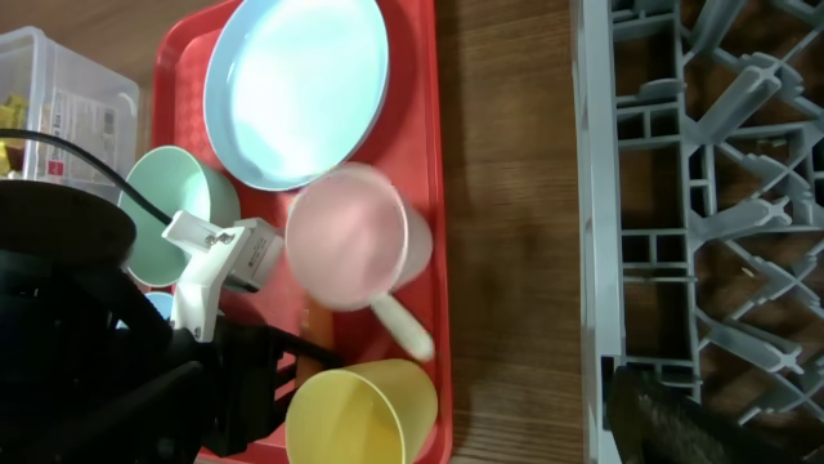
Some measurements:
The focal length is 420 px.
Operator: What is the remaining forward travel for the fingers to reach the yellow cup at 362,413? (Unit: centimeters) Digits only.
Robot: 14.1
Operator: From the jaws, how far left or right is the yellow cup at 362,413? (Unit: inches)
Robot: left by 1.3
